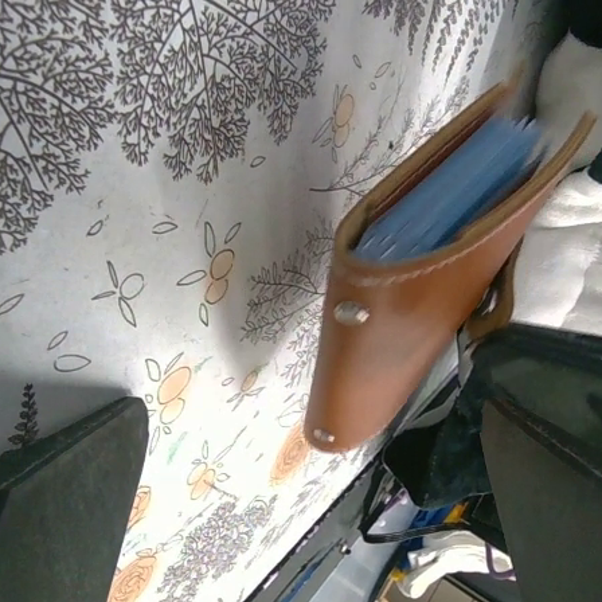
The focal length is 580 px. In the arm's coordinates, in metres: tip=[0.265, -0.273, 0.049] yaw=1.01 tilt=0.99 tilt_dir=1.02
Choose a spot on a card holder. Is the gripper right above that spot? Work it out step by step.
Card holder: pixel (398, 309)
Where the gripper would land: (201, 337)
Offset right in the image ≈ 0.011 m
Offset up in the image ≈ 0.033 m
Image right, in the arm's axes = (cos(yaw), sin(yaw)) = (cos(1.01), sin(1.01)) = (0.532, 0.847)
Image up, in the arm's axes = (-sin(yaw), cos(yaw)) = (-0.847, 0.532)
Move = offset right * image right + offset up * image up = 0.011 * (0.532, 0.847) + 0.033 * (-0.847, 0.532) = (-0.022, 0.027) m
New position = tip + move = (0.265, -0.273) + (-0.022, 0.027) = (0.243, -0.246) m
Length of the move = sqrt((-0.022)^2 + 0.027^2) = 0.035 m
Lined up (within 0.02 m)? 0.035 >= 0.02, so no
